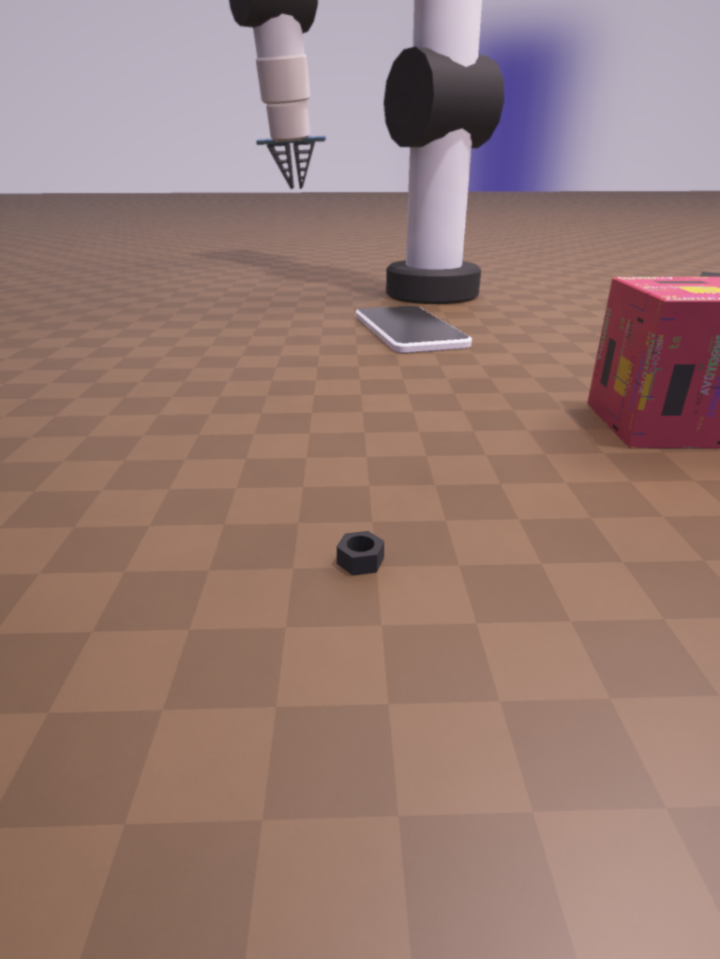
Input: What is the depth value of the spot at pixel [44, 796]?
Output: 13.6cm.
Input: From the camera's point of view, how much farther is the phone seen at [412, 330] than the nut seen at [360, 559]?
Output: 29.5cm.
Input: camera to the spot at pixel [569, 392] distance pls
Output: 38.3cm.
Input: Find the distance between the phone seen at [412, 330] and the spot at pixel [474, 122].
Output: 25.4cm.
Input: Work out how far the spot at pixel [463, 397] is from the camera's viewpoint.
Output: 37.6cm.
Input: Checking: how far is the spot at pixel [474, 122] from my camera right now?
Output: 57.8cm.
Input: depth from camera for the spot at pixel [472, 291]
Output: 64.7cm.
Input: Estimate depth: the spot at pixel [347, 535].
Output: 21.8cm.
